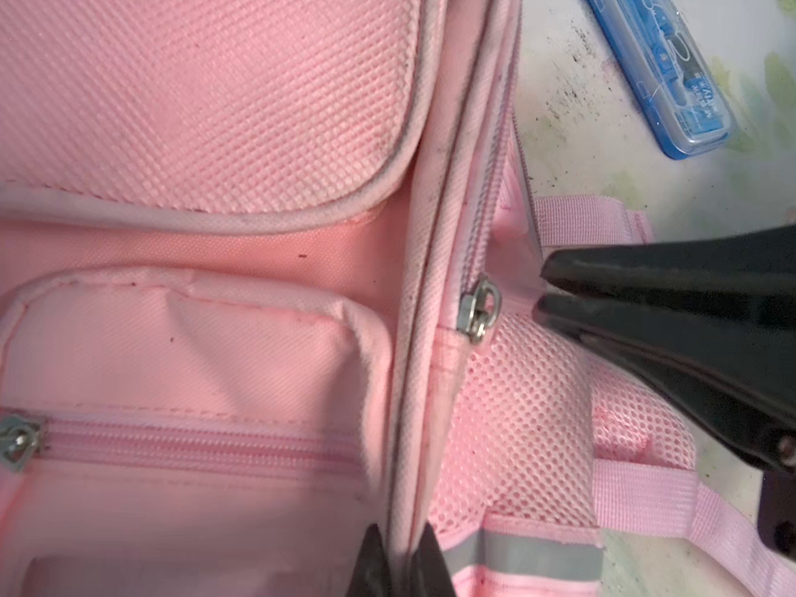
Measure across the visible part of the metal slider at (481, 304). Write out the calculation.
Actual span ≈ 1.3 cm
Edge pixels: (462, 334), (495, 285)
Span in pixels = √((495 - 462)² + (334 - 285)²) = 59 px
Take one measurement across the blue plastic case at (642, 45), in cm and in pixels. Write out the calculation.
Actual span ≈ 5.1 cm
Edge pixels: (616, 59), (685, 24)
Span in pixels = √((685 - 616)² + (59 - 24)²) = 77 px
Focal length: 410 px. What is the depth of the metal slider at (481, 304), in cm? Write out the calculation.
Depth = focal length · actual span / span in pixels = 410 · 1.3 / 59 = 9.0 cm
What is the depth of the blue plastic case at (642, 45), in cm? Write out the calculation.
Depth = focal length · actual span / span in pixels = 410 · 5.1 / 77 = 27.2 cm
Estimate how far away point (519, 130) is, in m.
0.24
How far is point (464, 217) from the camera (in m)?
0.09
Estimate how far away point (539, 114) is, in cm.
24.9
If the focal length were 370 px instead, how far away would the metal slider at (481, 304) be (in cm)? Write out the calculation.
Depth = focal length · actual span / span in pixels = 370 · 1.3 / 59 = 8.2 cm
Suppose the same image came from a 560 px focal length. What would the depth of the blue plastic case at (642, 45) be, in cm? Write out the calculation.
Depth = focal length · actual span / span in pixels = 560 · 5.1 / 77 = 37.1 cm
